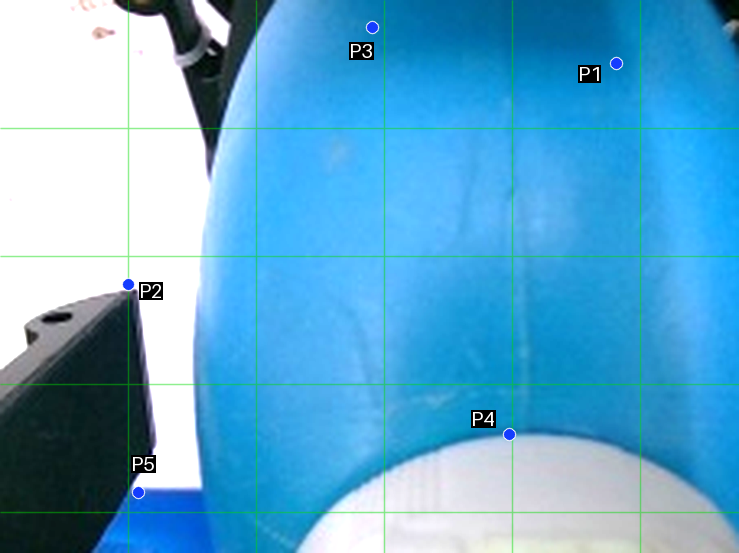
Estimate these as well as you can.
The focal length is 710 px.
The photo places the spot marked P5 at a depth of 0.363 meters.
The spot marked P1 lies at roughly 0.064 meters from the camera.
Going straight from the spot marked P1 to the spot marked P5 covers 0.355 meters.
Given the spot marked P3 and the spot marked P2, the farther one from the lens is the spot marked P2.
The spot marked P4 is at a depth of 0.062 meters.
